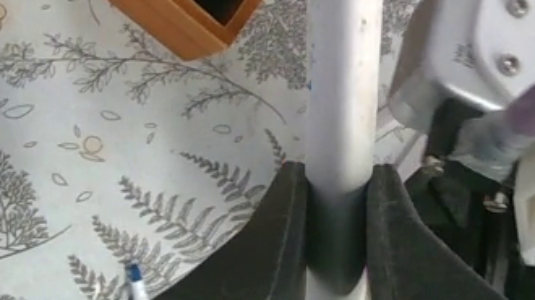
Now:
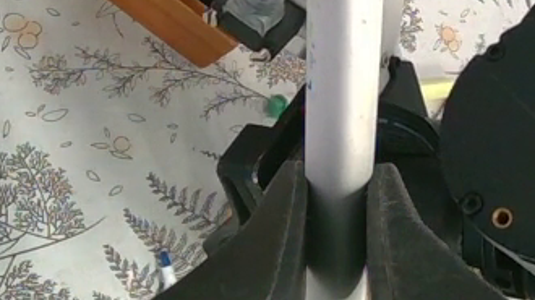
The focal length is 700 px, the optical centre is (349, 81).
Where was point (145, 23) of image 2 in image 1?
[124, 9]
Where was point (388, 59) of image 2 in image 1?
moved
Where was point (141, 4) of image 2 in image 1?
out of view
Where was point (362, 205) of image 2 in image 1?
on the gripper
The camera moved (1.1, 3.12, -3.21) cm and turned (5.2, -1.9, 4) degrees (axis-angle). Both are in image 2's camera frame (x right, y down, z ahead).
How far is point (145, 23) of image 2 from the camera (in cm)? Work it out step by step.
In image 1: (124, 9)
Lens distortion: small
Without the rotation = (124, 9) rotated by (-5.2, 1.9, -4) degrees = (148, 88)
Disparity in y = 88 - 23 = 65 px
Pixels from centre = 88 - 81 = 7 px
Depth = (focal length * move down - pixels from centre * move ahead) / disparity = (700 * 3.12 - 7 * (-3.21)) / 65 = (2184 - (-22.47)) / 65 = 2206.47 / 65 = 33.9 cm
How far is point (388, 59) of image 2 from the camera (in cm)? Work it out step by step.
In image 1: it moved, so can't triangulate
Depth ~ 25.0 cm
